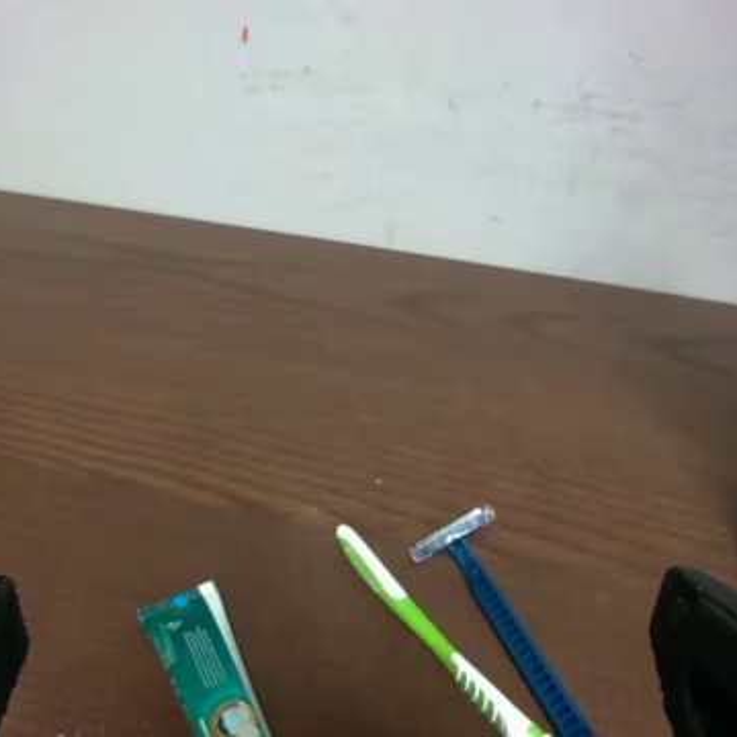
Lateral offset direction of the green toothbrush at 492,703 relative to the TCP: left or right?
right
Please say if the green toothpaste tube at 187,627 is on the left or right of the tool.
left
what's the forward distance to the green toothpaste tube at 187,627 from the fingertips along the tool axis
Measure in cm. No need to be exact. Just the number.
12
